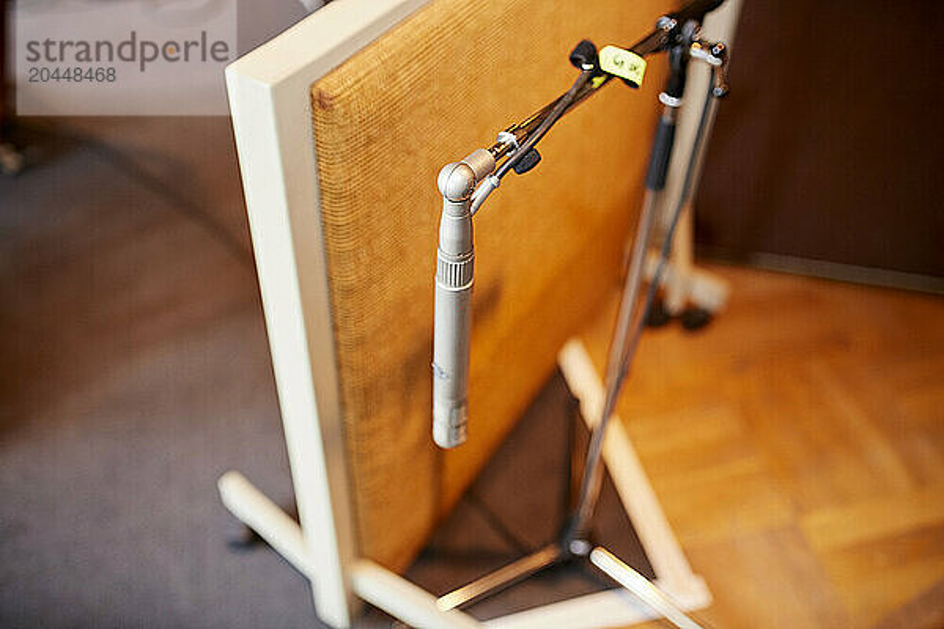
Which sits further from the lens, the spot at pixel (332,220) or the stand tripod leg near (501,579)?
stand tripod leg near (501,579)
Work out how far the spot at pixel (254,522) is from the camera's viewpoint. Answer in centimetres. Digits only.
234.0
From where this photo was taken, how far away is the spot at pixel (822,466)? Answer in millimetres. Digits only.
2568
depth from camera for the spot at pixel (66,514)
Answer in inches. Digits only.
95.0
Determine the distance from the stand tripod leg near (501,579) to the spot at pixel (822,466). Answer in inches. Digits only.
27.0
